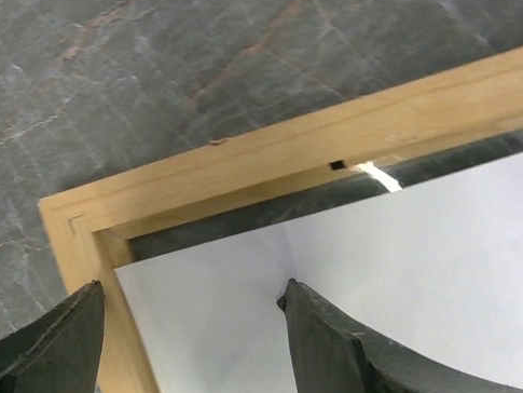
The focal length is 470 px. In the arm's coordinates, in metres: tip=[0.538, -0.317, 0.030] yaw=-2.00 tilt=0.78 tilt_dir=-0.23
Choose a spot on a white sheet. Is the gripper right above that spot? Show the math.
White sheet: pixel (489, 263)
Spot straight below the gripper: (203, 286)
Error right in the image: about 0.090 m
Error up in the image: about 0.010 m
Image right, in the arm's axes = (cos(yaw), sin(yaw)) = (cos(-2.00), sin(-2.00)) = (-0.416, -0.909)
Image up, in the arm's axes = (-sin(yaw), cos(yaw)) = (0.909, -0.416)
Move = error right * image right + error up * image up = 0.090 * (-0.416, -0.909) + 0.010 * (0.909, -0.416) = (-0.028, -0.086) m
Goal = tip + move = (0.538, -0.317) + (-0.028, -0.086) = (0.510, -0.403) m
Length of the move = sqrt((-0.028)^2 + (-0.086)^2) = 0.090 m
Lined up (within 0.02 m)? 0.090 >= 0.02, so no
